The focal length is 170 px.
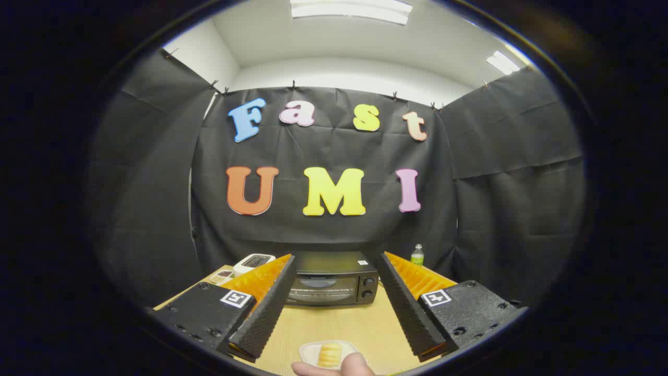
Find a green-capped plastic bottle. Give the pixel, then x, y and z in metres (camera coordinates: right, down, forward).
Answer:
[417,255], at (0.361, 0.338, 0.653)

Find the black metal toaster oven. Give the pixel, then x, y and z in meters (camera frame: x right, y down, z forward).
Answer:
(334, 279), at (-0.014, 0.310, 0.445)

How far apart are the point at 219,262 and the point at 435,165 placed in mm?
1627

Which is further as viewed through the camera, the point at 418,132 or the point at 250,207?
the point at 418,132

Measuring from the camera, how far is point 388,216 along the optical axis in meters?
0.95

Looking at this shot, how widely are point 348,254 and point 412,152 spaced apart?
2.886 feet

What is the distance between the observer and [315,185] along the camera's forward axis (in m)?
0.93

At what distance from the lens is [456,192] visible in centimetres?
105.3

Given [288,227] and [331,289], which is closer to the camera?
[331,289]

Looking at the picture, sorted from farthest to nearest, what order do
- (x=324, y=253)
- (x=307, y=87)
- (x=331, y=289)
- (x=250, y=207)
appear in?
(x=307, y=87) → (x=250, y=207) → (x=324, y=253) → (x=331, y=289)

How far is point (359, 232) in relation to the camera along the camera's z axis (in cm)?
91.0

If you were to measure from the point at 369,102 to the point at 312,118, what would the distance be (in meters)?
0.48

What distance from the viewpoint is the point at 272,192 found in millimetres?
863

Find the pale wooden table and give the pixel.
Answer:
[334,323]

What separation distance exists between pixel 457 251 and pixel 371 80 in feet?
5.83

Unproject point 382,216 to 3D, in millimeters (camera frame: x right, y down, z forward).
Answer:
(257, 174, 951)

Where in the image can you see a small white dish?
(313,352)

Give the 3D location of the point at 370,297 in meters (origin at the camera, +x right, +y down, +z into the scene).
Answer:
(0.106, 0.408, 0.437)

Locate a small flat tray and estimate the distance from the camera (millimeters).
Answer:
[223, 275], 536 millimeters

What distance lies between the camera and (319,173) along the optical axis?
37.21 inches

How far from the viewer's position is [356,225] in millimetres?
917

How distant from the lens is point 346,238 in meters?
0.89
